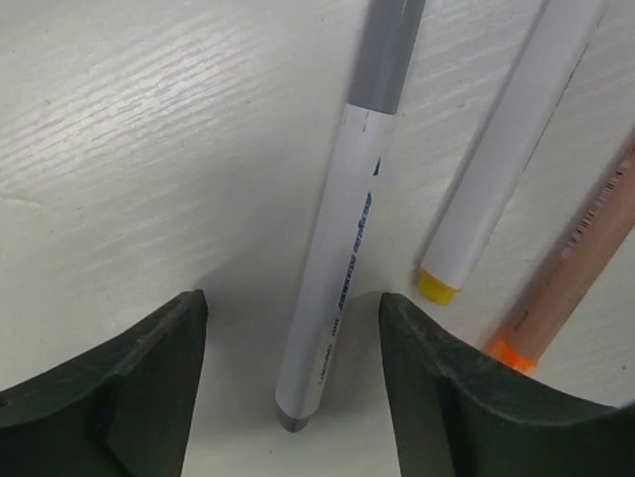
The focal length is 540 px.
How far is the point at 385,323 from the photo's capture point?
12.9 centimetres

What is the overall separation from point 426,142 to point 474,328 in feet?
0.18

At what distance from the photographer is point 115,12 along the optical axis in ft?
0.42

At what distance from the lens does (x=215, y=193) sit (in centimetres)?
14.0

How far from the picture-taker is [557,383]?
0.16 meters

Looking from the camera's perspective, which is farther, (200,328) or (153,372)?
(200,328)

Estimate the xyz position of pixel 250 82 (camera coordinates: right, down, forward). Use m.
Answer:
(-0.016, -0.038, 0.132)

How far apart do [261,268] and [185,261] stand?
2.1 cm

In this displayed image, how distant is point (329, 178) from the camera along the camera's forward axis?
138 millimetres

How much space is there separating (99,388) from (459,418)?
0.173ft

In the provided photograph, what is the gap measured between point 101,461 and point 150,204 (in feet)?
0.26

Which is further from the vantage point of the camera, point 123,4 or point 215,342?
point 215,342

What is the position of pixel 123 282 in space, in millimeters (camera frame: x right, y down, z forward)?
(-54, 12, 147)

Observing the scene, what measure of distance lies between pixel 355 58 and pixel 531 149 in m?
0.05

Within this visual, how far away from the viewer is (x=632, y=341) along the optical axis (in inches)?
6.05

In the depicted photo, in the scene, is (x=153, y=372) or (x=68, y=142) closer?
(x=153, y=372)

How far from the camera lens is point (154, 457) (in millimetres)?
95

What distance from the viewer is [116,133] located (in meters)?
0.14

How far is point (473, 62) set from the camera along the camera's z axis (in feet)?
0.43

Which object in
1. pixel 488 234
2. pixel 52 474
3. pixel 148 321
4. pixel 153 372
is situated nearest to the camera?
pixel 52 474

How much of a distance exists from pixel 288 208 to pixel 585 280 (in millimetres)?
83

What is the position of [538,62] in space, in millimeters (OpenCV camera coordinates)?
(53, -42, 127)

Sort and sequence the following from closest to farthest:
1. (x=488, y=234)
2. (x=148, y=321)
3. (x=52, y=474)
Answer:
(x=52, y=474), (x=148, y=321), (x=488, y=234)
